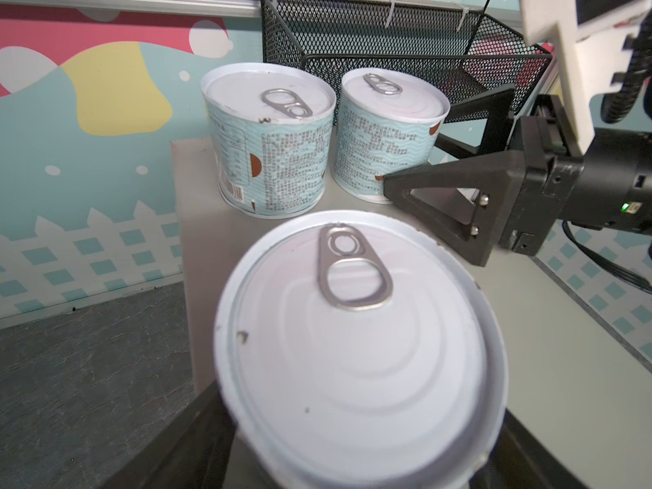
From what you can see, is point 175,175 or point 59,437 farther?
point 59,437

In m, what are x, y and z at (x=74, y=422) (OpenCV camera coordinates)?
(-0.337, 0.224, 0.402)

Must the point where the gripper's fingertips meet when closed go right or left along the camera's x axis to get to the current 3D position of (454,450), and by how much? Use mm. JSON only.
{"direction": "right", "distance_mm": 22}

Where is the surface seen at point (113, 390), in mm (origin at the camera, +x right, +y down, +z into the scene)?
(-308, 198, 429)

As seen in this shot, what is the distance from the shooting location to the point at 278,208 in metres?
0.173

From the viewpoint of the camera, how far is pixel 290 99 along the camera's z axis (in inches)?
6.12

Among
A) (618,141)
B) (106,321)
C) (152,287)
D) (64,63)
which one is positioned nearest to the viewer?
(618,141)

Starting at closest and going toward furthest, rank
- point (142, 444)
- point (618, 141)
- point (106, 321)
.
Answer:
point (618, 141)
point (142, 444)
point (106, 321)

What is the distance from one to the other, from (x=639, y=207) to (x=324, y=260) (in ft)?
0.624

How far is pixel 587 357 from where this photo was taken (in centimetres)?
13.7

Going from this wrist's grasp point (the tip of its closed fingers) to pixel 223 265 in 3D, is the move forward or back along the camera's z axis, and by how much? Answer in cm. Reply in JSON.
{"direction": "forward", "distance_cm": 5.8}

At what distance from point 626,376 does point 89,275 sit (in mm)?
685

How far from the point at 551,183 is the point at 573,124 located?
3.8 cm

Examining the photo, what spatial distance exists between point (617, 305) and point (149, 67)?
3.241 ft

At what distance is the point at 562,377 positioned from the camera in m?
0.129

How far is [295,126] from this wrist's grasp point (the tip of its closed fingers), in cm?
11.6

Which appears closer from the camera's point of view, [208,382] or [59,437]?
[208,382]

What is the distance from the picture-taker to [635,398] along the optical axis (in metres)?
0.125

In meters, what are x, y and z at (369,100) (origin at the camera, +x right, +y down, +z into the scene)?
(0.028, -0.084, 0.167)

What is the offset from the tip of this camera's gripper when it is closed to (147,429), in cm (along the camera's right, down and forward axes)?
(-24.9, 18.9, 30.5)

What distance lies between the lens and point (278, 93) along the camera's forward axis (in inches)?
6.20

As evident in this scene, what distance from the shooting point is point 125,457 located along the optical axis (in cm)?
38.1

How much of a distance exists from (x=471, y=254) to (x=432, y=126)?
0.079 metres

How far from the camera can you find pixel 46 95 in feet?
1.101

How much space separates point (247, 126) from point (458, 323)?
124 millimetres

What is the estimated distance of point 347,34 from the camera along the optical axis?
38.0 centimetres

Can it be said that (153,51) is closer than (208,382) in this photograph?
No
